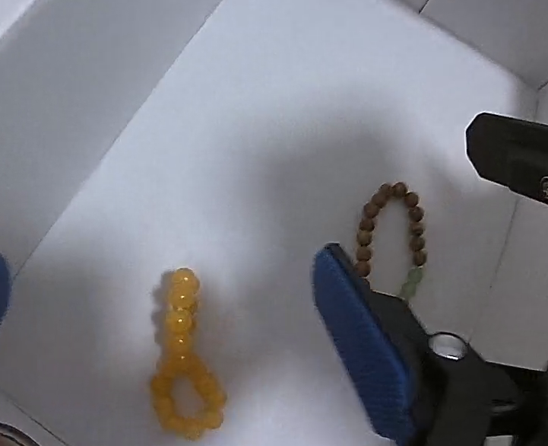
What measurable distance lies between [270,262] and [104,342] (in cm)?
8.8

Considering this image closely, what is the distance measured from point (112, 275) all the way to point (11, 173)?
0.258ft

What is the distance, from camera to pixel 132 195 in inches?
8.77

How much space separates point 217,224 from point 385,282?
0.091 m

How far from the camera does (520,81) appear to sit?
289 mm

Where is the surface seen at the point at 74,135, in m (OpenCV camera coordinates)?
(-0.083, -0.036, 0.182)

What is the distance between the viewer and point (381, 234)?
241 millimetres

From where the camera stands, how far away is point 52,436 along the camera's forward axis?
0.188 metres

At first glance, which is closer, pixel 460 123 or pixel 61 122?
pixel 61 122

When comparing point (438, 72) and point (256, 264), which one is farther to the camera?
point (438, 72)

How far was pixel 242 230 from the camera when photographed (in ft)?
0.754

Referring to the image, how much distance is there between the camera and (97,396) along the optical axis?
7.86 inches

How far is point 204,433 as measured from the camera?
206 mm

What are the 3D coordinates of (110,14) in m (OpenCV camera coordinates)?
(-0.059, -0.076, 0.152)

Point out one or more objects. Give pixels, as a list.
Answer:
- brown wooden bead bracelet (392,240)
- yellow bead bracelet (185,361)

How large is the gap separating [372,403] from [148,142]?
0.184 m

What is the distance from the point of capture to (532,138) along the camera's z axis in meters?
0.104

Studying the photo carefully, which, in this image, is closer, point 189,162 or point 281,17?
point 189,162
